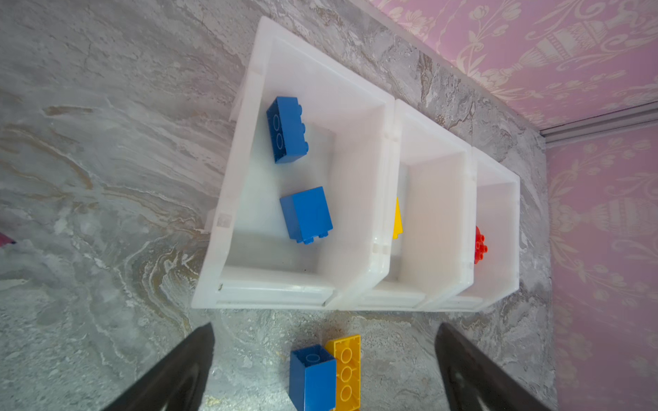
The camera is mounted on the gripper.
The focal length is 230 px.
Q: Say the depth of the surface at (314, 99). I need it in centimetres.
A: Approx. 20.7 centimetres
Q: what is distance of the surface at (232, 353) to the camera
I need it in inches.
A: Approx. 7.8 inches
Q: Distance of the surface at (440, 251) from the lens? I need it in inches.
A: Approx. 10.3 inches
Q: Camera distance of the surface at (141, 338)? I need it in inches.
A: Approx. 6.6 inches
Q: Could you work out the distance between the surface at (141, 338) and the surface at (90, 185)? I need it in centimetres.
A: Approx. 10.7 centimetres
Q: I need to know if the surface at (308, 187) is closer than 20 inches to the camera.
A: Yes
